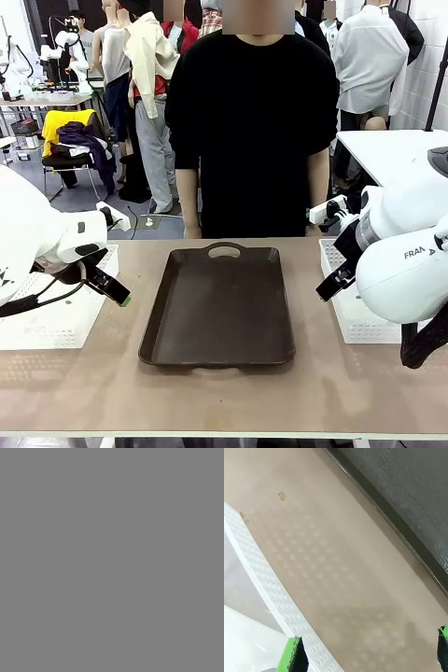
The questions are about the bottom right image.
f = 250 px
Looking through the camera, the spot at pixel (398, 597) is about 23.9 centimeters away.
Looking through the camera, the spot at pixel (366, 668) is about 23.6 centimeters away.
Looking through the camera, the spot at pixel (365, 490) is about 24.6 centimeters away.
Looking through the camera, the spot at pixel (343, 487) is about 27.0 centimeters away.
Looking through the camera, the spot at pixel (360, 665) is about 23.8 centimeters away.
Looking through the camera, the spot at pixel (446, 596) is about 22.9 centimeters away.
